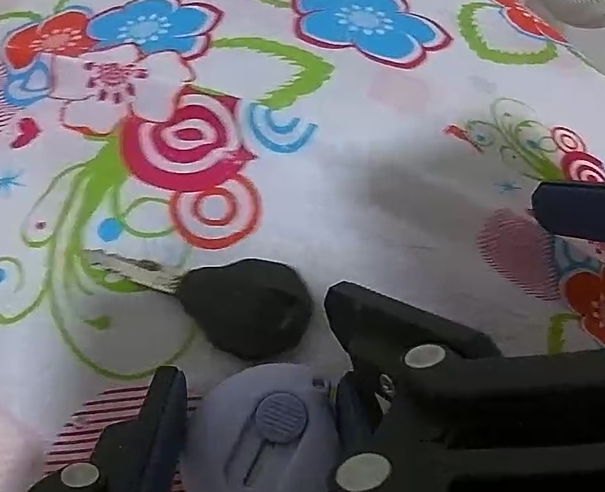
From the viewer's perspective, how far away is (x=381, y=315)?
0.338ft

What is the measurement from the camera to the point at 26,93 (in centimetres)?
19.8

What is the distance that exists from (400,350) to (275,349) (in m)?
0.045

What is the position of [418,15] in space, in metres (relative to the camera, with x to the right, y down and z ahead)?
(0.065, -0.124, 0.247)

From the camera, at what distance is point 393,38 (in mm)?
230

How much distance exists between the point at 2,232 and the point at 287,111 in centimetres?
11.7

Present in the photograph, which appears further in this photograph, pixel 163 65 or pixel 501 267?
pixel 163 65

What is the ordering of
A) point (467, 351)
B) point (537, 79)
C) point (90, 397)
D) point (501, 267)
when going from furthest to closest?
point (537, 79) → point (501, 267) → point (90, 397) → point (467, 351)

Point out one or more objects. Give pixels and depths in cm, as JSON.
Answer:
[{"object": "lilac round case", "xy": [264, 458], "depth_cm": 10.7}, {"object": "black-headed key", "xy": [248, 307], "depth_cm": 13.8}]

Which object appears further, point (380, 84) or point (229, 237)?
point (380, 84)

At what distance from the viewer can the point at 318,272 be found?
151 millimetres

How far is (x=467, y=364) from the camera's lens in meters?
0.076

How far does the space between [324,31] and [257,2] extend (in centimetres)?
4.6

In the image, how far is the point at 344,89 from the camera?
0.203 m

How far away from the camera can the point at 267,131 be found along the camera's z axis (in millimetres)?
185

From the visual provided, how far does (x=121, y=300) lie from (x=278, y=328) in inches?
1.91

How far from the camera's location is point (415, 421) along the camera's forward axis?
0.234 feet

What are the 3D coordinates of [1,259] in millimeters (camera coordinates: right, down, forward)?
(-101, 4, 147)
